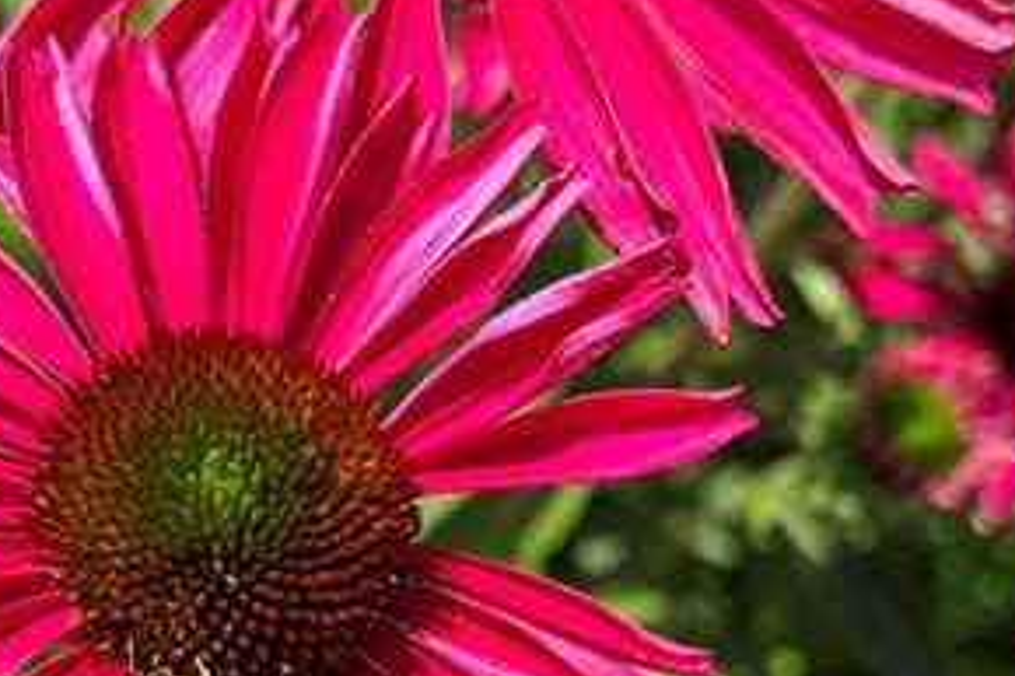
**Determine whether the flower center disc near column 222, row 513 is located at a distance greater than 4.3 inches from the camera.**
yes

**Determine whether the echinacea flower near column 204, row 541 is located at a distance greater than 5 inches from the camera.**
yes

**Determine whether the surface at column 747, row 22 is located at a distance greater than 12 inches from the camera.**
no

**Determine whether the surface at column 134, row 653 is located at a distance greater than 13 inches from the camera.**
no

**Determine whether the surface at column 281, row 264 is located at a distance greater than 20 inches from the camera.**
no

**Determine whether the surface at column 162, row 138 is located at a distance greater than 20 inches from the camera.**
no

